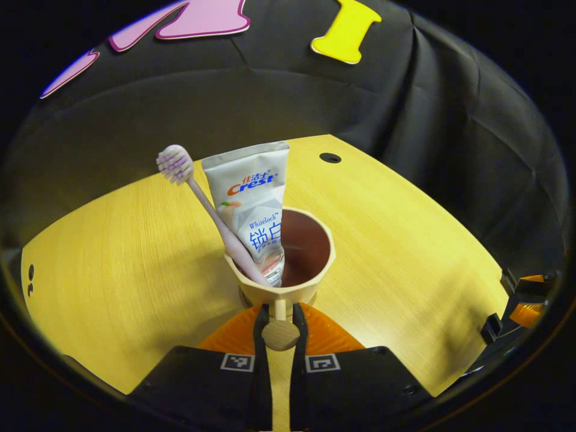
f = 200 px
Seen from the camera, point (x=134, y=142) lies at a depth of 0.23 m.
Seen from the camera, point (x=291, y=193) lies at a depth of 0.36 m.
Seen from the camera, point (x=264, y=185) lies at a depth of 0.11 m.
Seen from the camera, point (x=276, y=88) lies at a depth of 0.31 m.
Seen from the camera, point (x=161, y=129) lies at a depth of 0.25 m.
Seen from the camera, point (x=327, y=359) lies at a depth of 0.06 m.
